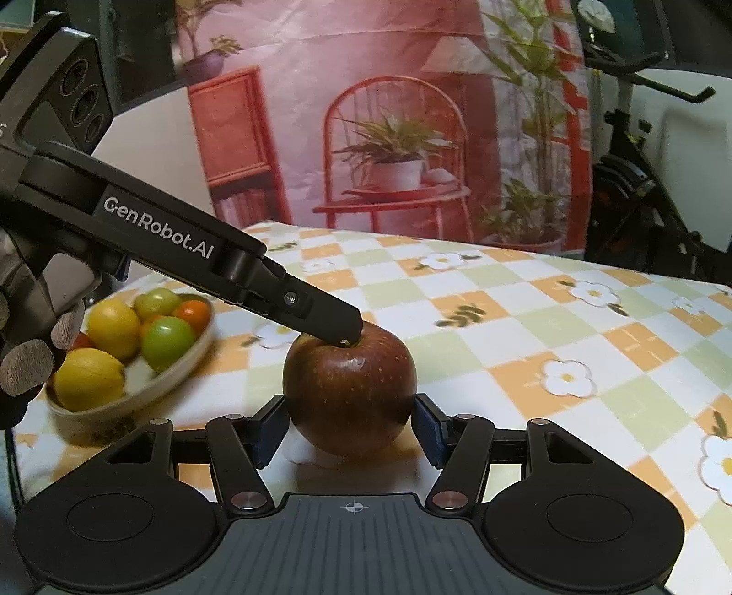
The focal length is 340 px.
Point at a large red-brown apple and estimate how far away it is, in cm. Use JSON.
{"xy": [349, 399], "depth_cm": 11.8}
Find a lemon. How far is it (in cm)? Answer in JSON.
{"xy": [90, 379], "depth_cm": 19.4}
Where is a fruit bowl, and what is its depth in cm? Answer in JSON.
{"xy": [146, 387], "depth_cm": 20.7}
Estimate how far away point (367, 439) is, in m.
0.123
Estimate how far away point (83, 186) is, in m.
0.063
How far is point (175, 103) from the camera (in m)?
0.931
